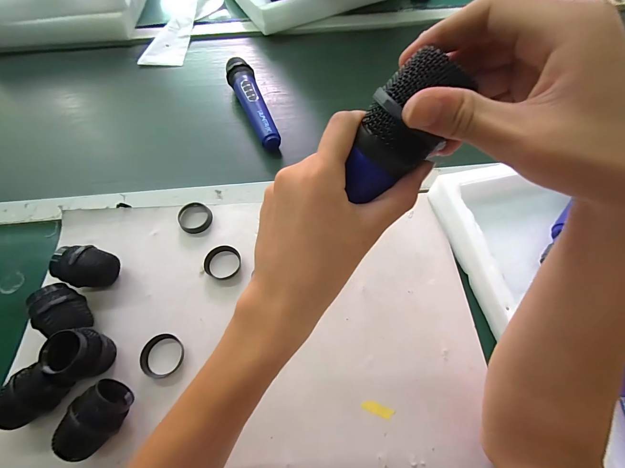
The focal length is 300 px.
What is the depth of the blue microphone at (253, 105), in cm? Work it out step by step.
Opposite edges: (232, 57), (272, 153)
True size parallel to the image plane ≈ 17.4 cm
Size in the image = √((272 − 232)² + (153 − 57)²) = 104 px
Distance = focal length × true size / size in the image = 300 × 17.4 / 104 = 50.2 cm
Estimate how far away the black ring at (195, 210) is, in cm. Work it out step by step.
Opposite edges: (177, 218), (212, 218)
True size parallel to the image plane ≈ 4.8 cm
Size in the image = 212 − 177 = 35 px
Distance = focal length × true size / size in the image = 300 × 4.8 / 35 = 41.1 cm
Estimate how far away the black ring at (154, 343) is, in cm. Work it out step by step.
Opposite edges: (161, 333), (161, 378)
True size parallel to the image plane ≈ 4.9 cm
Size in the image = 378 − 333 = 45 px
Distance = focal length × true size / size in the image = 300 × 4.9 / 45 = 32.7 cm
